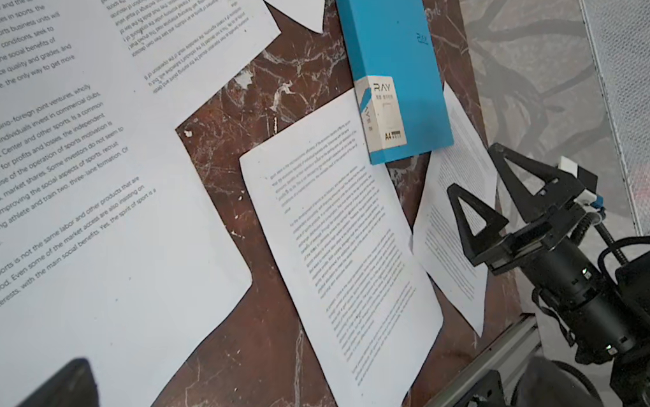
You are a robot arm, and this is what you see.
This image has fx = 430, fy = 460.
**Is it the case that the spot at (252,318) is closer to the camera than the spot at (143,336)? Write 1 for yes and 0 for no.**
0

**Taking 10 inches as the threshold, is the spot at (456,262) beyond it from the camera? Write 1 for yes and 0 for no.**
1

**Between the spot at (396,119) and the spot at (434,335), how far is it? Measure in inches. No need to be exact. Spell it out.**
Ten inches.

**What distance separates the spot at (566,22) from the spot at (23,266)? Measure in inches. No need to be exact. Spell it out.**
Thirty-three inches.

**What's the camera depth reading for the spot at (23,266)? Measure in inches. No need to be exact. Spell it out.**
Nine inches.

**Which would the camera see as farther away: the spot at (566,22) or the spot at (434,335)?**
The spot at (566,22).

